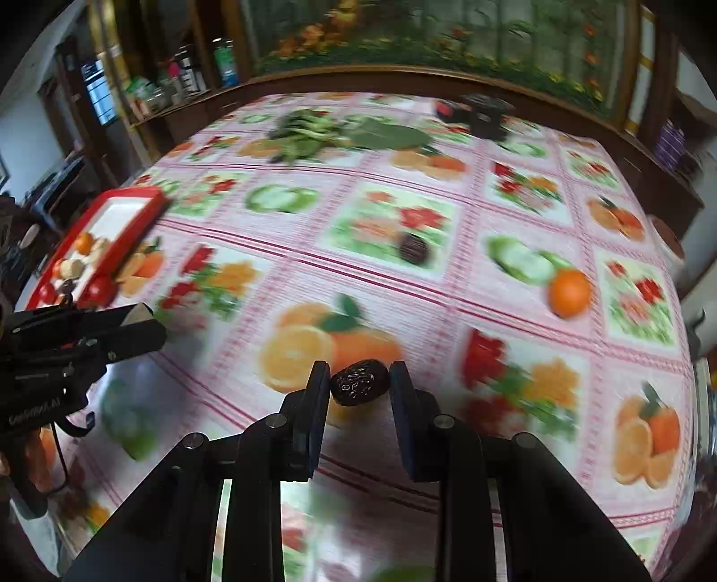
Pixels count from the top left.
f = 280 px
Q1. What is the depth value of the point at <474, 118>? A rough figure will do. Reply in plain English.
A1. Judging by eye, the point at <474, 118> is 311 millimeters from the camera.

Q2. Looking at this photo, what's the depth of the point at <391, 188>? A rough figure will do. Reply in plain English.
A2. From the viewpoint of this photo, the point at <391, 188> is 252 millimeters away.

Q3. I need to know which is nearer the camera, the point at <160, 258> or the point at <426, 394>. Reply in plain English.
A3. Of the point at <426, 394> and the point at <160, 258>, the one nearer the lens is the point at <426, 394>.

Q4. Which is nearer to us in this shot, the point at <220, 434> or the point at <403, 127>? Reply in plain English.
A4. In the comparison between the point at <220, 434> and the point at <403, 127>, the closer to the camera is the point at <220, 434>.

